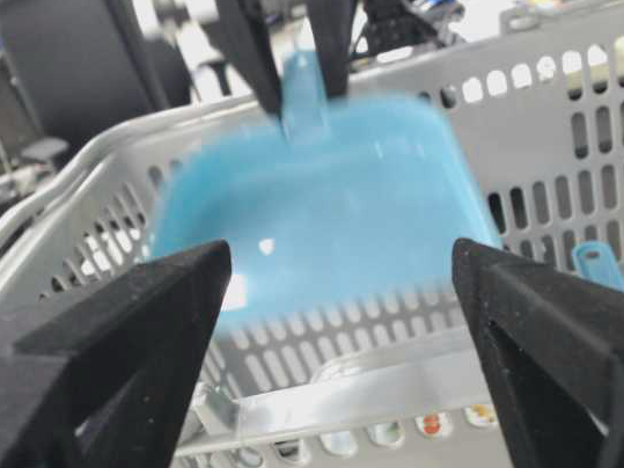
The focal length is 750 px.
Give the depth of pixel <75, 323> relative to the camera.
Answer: About 3.8 inches
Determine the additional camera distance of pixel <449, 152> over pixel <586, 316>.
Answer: About 8.3 inches
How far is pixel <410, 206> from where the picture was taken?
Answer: About 12.1 inches
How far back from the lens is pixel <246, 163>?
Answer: About 13.2 inches
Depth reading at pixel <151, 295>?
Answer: About 4.4 inches
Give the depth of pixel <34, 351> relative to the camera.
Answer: About 3.4 inches
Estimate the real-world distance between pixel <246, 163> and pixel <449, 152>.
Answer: About 3.6 inches
